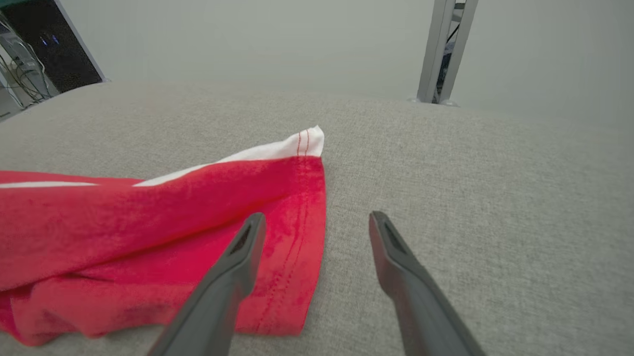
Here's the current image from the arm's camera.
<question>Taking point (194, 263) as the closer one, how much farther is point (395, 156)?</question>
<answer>6.9 cm, approximately.</answer>
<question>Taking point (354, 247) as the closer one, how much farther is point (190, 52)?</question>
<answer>53.6 cm, approximately.</answer>
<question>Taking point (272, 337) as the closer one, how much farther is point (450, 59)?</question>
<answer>39.5 cm, approximately.</answer>
